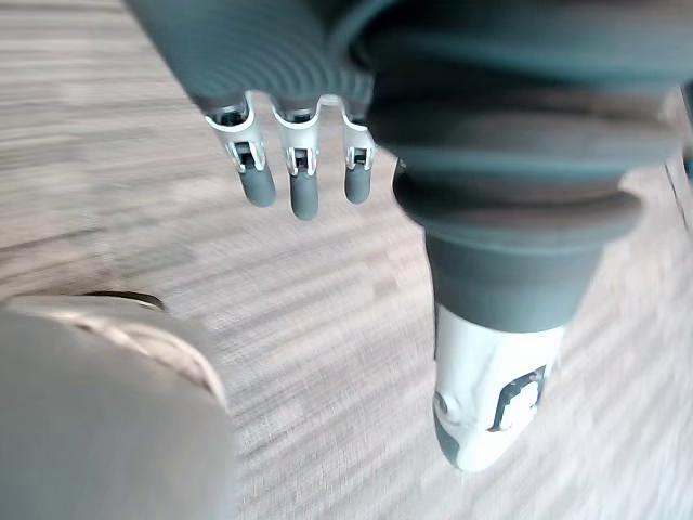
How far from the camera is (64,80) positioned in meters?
0.50

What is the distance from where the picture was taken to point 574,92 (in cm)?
4.9

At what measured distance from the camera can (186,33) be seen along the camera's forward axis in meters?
0.06

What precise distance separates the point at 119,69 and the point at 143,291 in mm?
370

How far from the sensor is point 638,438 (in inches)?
46.98

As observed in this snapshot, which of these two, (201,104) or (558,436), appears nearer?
(201,104)

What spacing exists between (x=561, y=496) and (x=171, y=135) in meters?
1.34

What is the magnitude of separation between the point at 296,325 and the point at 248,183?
485 millimetres

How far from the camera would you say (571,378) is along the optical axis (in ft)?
3.37

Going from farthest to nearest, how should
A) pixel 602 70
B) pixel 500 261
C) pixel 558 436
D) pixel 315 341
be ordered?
pixel 558 436, pixel 315 341, pixel 500 261, pixel 602 70

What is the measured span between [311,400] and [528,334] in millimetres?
601

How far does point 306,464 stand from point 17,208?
61.4 centimetres

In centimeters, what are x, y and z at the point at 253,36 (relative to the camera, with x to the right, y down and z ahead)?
(-1.9, -4.4, 6.2)

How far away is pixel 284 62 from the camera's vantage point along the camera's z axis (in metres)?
0.07

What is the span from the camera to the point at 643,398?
1240 mm

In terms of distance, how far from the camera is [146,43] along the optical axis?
563 millimetres

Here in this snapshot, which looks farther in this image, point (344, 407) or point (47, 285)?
point (344, 407)

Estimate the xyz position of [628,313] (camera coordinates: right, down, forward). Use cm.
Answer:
(105.6, 17.4, 125.1)

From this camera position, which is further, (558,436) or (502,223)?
(558,436)

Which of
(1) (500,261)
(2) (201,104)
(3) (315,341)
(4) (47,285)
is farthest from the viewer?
(3) (315,341)

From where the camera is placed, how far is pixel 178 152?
563 millimetres

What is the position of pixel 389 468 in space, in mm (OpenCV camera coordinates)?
(74, 423, 689)

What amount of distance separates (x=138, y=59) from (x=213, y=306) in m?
0.44
